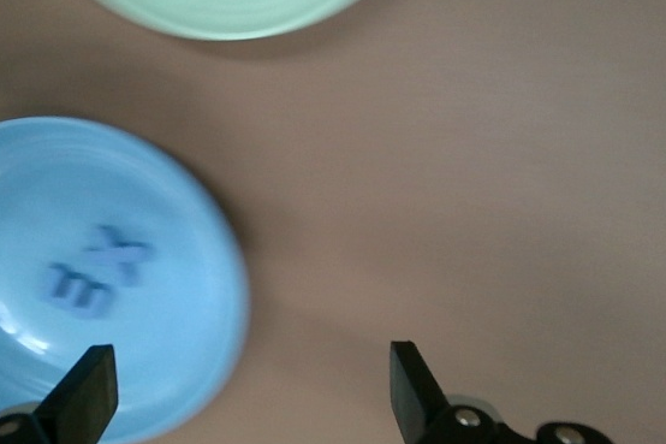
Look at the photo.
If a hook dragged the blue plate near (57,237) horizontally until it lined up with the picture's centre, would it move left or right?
right
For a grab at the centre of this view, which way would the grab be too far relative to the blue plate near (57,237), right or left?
right
